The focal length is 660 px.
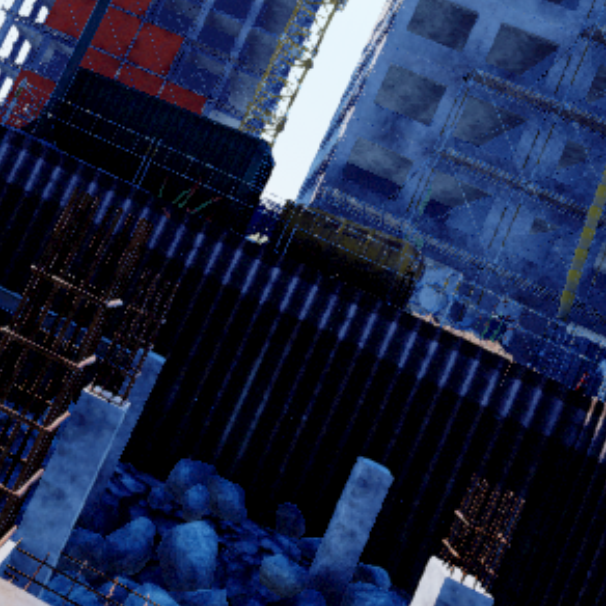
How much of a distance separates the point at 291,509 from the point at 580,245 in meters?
19.9

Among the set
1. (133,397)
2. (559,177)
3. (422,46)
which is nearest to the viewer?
(133,397)

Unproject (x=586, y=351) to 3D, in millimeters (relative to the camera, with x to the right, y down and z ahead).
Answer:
(10243, 1500, 28082)

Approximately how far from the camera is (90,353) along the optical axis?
4.26 m

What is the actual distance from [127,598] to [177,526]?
6.61ft

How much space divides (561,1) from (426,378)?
29672 mm

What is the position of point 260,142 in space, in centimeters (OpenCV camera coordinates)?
(-113, -426, 1718)

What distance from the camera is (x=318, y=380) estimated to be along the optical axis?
54.2 ft

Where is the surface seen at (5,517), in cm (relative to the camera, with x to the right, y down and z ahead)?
(-179, 128, 396)

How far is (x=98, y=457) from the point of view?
8.72 meters

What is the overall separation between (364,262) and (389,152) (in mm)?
18408

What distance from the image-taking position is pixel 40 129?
16.2 meters

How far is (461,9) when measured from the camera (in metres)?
33.9

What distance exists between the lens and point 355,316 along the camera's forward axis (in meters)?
16.6

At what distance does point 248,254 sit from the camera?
53.6ft

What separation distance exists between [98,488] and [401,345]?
7.62 m

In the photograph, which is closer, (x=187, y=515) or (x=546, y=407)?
(x=187, y=515)

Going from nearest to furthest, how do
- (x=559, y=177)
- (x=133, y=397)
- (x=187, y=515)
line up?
(x=133, y=397) → (x=187, y=515) → (x=559, y=177)

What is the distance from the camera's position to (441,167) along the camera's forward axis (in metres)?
32.8

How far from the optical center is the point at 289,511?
53.6 feet

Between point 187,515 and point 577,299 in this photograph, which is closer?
point 187,515

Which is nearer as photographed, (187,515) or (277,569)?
(277,569)

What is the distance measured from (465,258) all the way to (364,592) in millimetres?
20874
